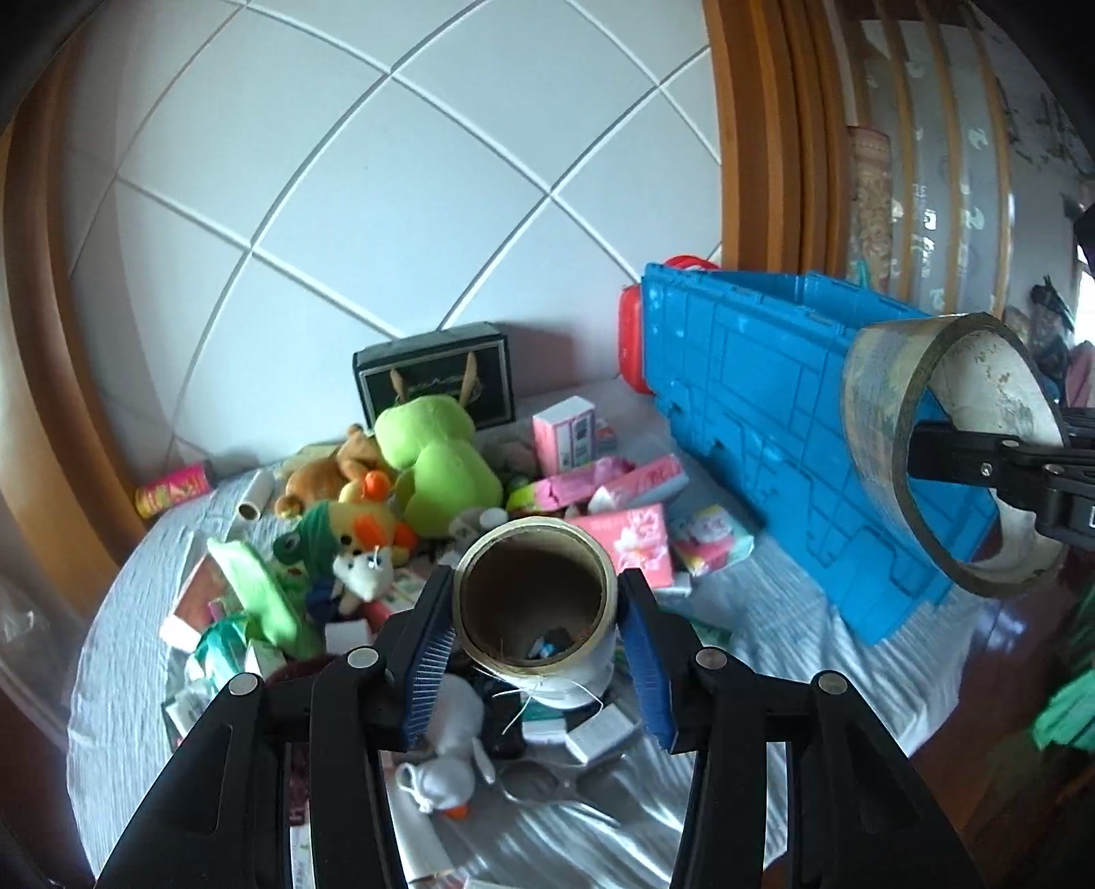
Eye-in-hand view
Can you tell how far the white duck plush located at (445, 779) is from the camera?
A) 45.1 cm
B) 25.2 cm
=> B
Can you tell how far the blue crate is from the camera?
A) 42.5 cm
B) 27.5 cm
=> A
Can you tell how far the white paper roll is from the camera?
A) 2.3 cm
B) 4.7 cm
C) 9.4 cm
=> C
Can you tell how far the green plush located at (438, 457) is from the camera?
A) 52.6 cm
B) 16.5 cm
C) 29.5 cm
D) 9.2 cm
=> A
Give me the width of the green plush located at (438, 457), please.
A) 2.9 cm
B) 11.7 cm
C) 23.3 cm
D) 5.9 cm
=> B
